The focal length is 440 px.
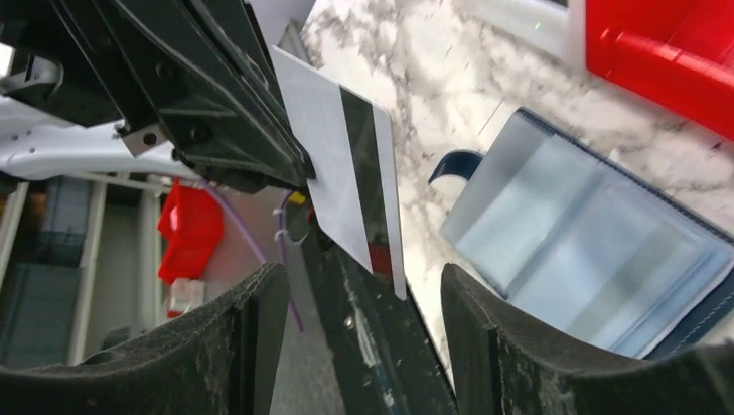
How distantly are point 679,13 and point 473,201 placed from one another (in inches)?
5.53

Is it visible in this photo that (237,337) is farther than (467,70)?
No

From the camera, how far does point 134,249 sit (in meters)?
2.300

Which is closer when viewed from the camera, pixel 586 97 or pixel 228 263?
pixel 586 97

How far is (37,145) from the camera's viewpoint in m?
0.415

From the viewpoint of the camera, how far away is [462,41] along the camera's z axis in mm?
347

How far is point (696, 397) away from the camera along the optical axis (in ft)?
0.106

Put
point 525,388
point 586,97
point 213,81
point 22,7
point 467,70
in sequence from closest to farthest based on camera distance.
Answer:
point 525,388
point 213,81
point 22,7
point 586,97
point 467,70

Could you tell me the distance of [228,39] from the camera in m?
0.161

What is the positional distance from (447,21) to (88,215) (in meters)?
2.414

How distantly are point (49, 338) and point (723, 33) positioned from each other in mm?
2266

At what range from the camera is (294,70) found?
0.419 ft

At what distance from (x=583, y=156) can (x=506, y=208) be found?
51mm

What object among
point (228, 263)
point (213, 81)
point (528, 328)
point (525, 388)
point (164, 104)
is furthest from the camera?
point (228, 263)

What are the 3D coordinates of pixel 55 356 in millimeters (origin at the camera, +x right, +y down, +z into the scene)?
(-1261, 603, 1772)

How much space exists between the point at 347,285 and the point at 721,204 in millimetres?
301

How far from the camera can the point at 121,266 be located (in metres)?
2.202

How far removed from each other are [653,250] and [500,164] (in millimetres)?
94

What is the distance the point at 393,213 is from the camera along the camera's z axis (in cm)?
12.8

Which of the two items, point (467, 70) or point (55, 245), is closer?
point (467, 70)

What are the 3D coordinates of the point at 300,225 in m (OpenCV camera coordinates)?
(-0.079, 0.021, 0.523)

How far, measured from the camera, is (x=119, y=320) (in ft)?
6.542

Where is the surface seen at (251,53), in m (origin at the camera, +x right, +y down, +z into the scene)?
(-0.042, -0.056, 0.162)
